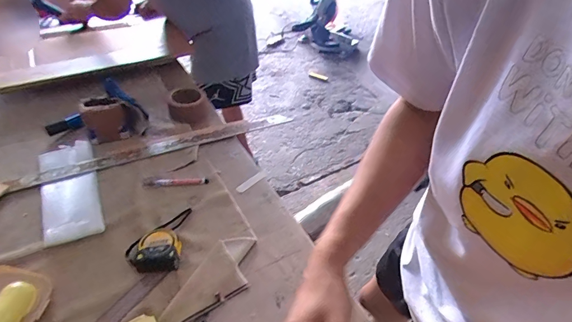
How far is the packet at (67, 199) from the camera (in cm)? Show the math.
Endpoints: (60, 146), (75, 240)
Real span ≈ 18.8 cm
Span in pixels = √((75 − 60)² + (240 − 146)²) = 95 px
Focal length ≈ 350 px
Depth = focal length × real span ÷ span in pixels = 350 × 18.8 ÷ 95 = 69.3 cm
